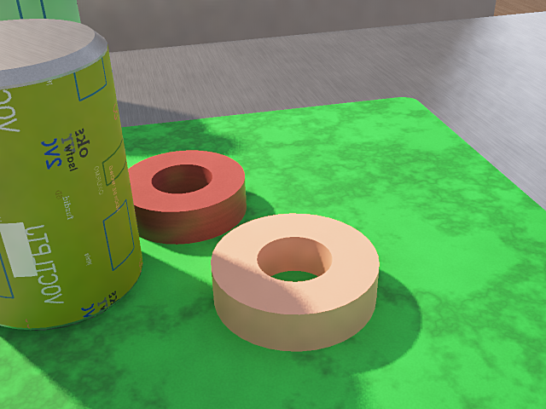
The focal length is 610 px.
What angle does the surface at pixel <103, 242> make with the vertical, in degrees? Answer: approximately 0°
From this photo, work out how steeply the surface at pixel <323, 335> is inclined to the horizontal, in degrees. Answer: approximately 90°
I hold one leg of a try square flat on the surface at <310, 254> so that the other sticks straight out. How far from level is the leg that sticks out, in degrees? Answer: approximately 0°
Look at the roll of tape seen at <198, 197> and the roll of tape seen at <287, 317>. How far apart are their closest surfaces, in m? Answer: approximately 0.023m
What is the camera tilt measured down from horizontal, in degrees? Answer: approximately 31°
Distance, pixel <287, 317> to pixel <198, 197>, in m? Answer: approximately 0.097m
